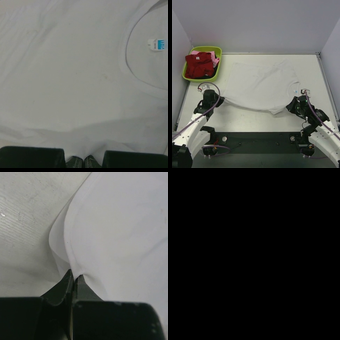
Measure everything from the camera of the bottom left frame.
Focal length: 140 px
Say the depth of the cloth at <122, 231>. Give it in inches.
11.2 inches

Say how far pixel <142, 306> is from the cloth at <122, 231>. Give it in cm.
26.7 centimeters

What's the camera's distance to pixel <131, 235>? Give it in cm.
30.4 centimeters

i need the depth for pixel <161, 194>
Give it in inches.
13.6 inches

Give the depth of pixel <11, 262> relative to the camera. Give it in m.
0.173 meters

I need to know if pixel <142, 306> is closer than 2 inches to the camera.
Yep

